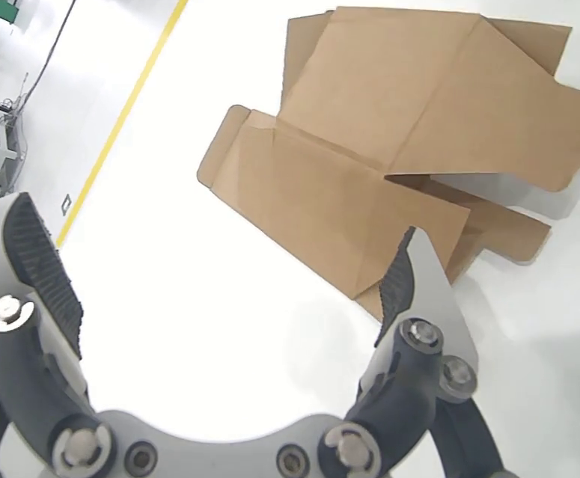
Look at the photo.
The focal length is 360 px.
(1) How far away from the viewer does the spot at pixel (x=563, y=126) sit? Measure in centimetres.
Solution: Looks like 14.4 centimetres.
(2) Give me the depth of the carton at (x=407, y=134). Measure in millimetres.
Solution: It's about 167 millimetres away.
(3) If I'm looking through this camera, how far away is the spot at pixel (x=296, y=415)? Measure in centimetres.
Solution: Depth: 23.5 centimetres.
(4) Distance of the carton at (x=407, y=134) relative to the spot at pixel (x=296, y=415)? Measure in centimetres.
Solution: Just about 17.8 centimetres.
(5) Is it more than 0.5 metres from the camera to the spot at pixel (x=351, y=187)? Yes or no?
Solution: no
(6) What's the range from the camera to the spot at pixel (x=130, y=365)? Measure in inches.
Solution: Looks like 13.7 inches.
